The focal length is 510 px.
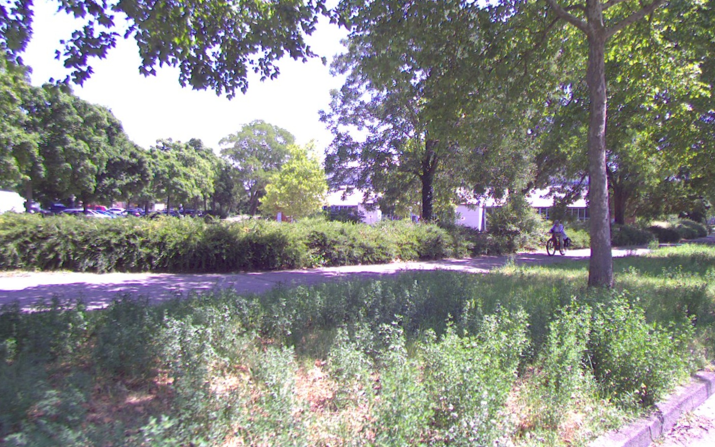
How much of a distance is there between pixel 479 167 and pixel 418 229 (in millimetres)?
4071

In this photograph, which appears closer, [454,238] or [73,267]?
[73,267]

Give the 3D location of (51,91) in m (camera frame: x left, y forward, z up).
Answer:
(3.59, 5.90, 1.49)

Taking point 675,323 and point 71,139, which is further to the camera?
point 71,139

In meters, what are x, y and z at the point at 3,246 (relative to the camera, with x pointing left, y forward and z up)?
(8.26, 11.66, -0.52)

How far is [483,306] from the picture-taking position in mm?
6743

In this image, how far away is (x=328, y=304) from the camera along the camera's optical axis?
6.43 metres

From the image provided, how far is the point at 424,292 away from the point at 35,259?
958 centimetres

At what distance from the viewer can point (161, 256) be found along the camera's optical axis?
12278 millimetres

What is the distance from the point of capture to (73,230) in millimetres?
12029

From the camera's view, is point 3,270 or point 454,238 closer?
point 3,270

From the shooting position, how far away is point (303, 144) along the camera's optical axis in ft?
165

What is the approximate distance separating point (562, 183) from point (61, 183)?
41.9 metres

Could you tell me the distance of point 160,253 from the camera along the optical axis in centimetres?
1240

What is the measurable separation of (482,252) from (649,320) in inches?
528

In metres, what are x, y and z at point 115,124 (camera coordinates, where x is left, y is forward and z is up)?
(19.03, 39.51, 7.47)

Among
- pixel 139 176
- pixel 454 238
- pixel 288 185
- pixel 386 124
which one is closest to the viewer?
pixel 454 238

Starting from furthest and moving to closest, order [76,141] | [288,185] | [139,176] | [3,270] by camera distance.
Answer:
1. [288,185]
2. [139,176]
3. [76,141]
4. [3,270]

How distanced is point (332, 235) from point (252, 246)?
8.45 feet

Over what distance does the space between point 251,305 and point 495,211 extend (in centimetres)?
1973

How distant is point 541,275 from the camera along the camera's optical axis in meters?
12.6

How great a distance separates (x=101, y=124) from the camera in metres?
34.6

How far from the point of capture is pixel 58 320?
569cm
